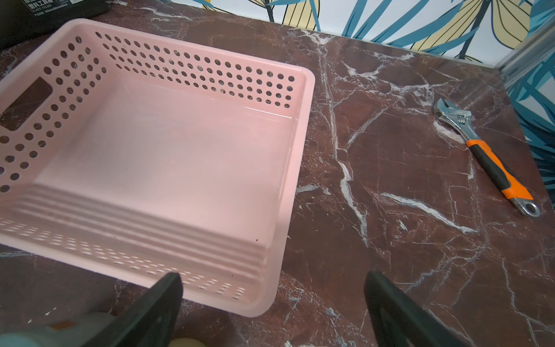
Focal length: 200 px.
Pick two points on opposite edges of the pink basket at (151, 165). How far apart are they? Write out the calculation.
Real size ≈ 26.4 cm
Opposite edges: (117, 277), (171, 39)
Apparent size = √((171 - 117)² + (277 - 39)²) = 244 px
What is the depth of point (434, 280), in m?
0.236
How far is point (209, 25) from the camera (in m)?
0.412
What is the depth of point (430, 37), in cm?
42.2
